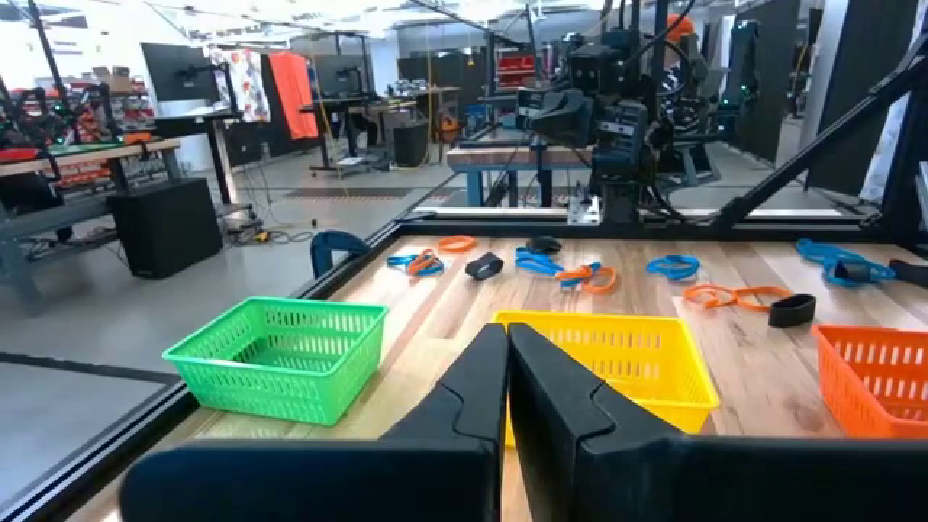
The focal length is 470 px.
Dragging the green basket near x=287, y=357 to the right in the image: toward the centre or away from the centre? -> Toward the centre
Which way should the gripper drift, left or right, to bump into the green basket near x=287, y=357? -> Left
